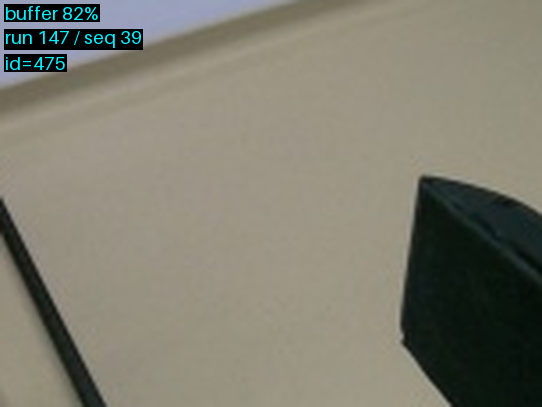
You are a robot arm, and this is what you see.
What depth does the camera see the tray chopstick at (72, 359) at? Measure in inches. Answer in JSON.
{"result_in": 7.7}

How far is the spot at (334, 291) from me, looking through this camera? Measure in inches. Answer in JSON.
{"result_in": 9.3}

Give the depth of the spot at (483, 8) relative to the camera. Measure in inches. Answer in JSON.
{"result_in": 14.1}

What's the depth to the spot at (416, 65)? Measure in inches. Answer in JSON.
{"result_in": 12.6}

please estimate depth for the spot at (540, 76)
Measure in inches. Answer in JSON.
{"result_in": 13.0}

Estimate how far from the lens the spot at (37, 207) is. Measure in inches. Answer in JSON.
{"result_in": 9.0}

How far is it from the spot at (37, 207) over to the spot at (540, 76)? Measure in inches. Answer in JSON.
{"result_in": 8.1}

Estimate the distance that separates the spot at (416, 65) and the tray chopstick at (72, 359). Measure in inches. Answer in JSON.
{"result_in": 7.4}

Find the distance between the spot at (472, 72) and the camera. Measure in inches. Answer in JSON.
{"result_in": 12.7}

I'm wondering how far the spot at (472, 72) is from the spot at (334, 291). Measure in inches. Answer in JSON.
{"result_in": 5.1}

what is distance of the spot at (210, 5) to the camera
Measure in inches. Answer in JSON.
{"result_in": 12.8}

